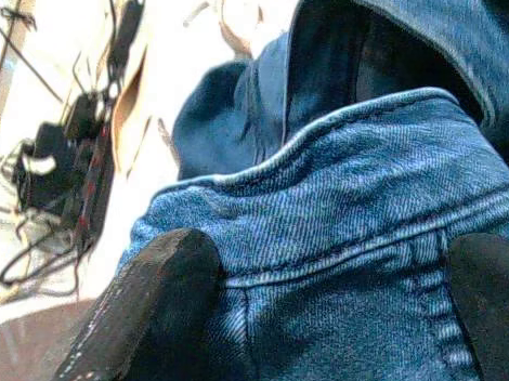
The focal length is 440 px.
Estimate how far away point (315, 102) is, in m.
0.191
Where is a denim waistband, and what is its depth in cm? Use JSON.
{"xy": [378, 165], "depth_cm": 10.6}
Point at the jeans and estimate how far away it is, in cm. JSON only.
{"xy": [393, 129], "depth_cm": 11.0}
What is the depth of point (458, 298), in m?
0.097
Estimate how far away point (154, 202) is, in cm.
12.6
